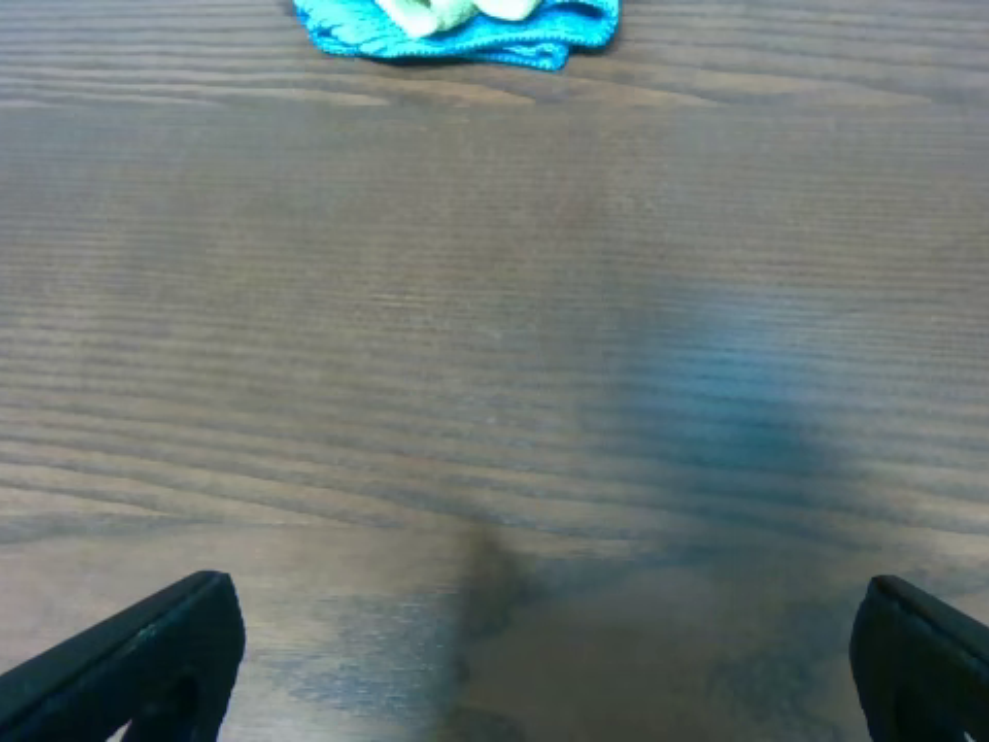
gripper centering move for the cloth at (355, 29): 0.076 m to the left and 0.078 m up.
end effector to the cloth at (355, 29) axial: 0.237 m.
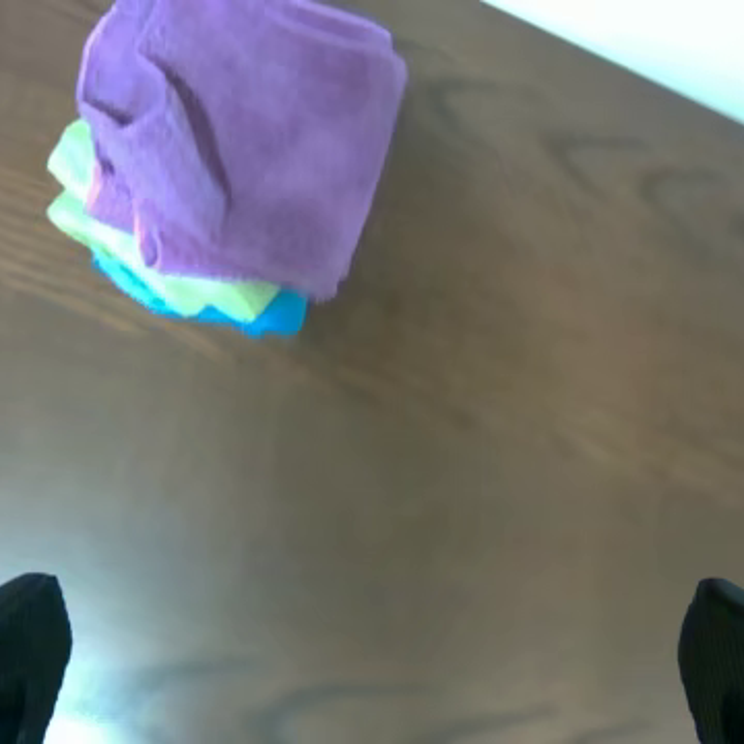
gripper centering move for the purple cloth at (242, 91): 0.067 m to the left and 0.050 m up.
end effector to the green cloth at (242, 298) axial: 0.321 m.
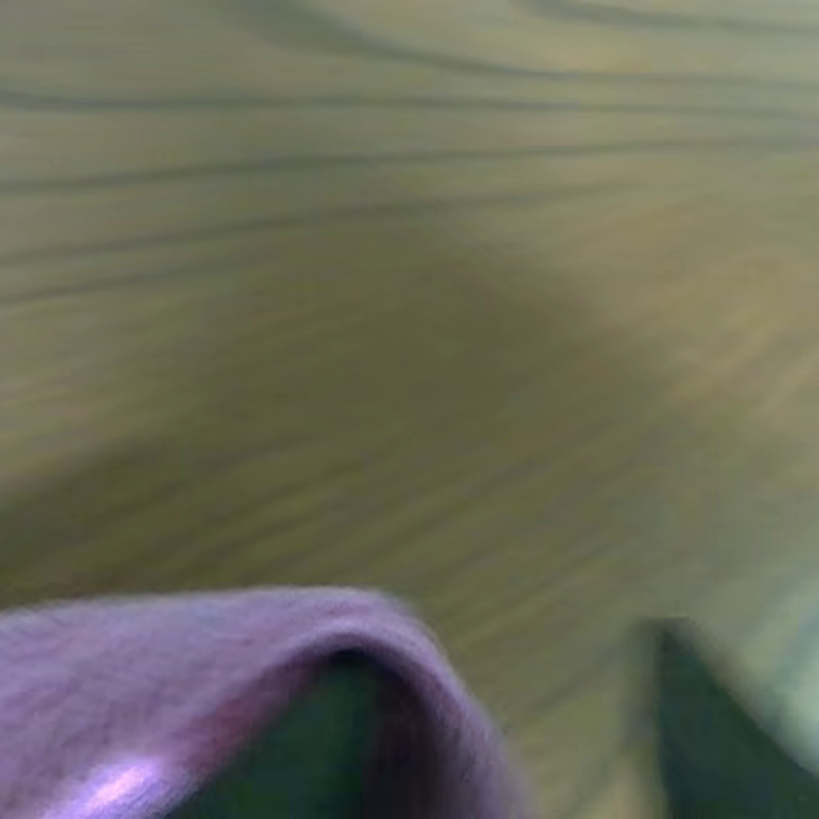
gripper centering move for the purple cloth at (60, 713): 0.079 m to the left and 0.034 m down.
end effector to the purple cloth at (60, 713) axial: 0.024 m.
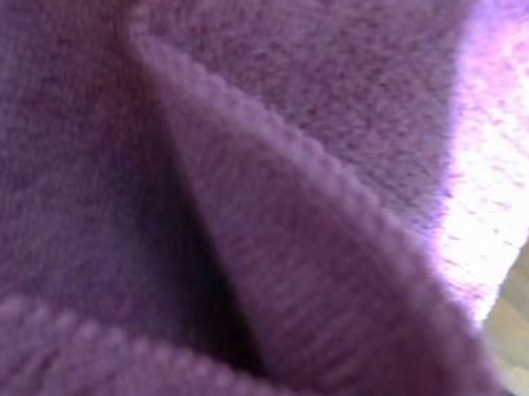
gripper centering move for the purple cloth at (209, 155): 0.006 m to the left and 0.044 m up.
